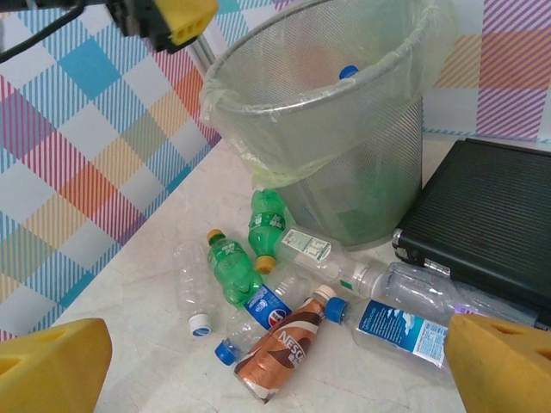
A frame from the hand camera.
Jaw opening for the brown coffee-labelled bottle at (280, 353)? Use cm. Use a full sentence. The breadth of the brown coffee-labelled bottle at (280, 353) is about 5.1 cm.
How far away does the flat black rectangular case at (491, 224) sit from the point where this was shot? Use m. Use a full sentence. The z-distance from the camera to the flat black rectangular case at (491, 224) is 0.396 m.
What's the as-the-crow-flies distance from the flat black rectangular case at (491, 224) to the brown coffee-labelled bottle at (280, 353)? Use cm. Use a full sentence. The actual distance between the flat black rectangular case at (491, 224) and the brown coffee-labelled bottle at (280, 353) is close to 29.2 cm.
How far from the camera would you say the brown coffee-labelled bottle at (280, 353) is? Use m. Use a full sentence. Seen from the camera, the brown coffee-labelled bottle at (280, 353) lies at a depth of 0.400 m.
